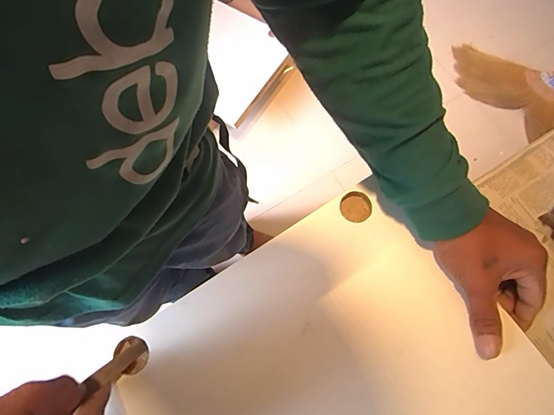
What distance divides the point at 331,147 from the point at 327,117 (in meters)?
0.103

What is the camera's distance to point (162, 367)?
1.204ft

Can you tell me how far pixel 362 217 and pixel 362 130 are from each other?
0.382 ft

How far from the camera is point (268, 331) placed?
0.376m

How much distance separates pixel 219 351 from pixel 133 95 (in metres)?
0.256

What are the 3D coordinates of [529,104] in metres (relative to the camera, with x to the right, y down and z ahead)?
(0.865, -0.352, 1.242)

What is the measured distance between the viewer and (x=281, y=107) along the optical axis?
1384 millimetres

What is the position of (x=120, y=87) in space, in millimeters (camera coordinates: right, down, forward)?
(-87, -67, 216)

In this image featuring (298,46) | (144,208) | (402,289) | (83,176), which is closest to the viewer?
(83,176)

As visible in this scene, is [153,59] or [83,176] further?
[83,176]

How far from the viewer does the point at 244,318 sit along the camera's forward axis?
14.97 inches

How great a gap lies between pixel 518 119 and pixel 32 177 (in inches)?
54.28

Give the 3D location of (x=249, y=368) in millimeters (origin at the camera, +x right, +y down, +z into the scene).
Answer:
(-26, 157, 368)

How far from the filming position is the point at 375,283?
0.366m

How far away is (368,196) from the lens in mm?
400

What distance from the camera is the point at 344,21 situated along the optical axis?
10.15 inches

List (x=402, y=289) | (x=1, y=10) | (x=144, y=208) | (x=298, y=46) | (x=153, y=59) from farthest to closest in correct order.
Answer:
(x=402, y=289), (x=144, y=208), (x=298, y=46), (x=153, y=59), (x=1, y=10)

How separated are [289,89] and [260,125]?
168 millimetres

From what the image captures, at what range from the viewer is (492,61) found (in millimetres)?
1257

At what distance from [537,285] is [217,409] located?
31.7cm

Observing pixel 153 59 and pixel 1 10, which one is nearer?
pixel 1 10

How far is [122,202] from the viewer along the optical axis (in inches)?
11.50

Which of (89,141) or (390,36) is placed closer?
(89,141)
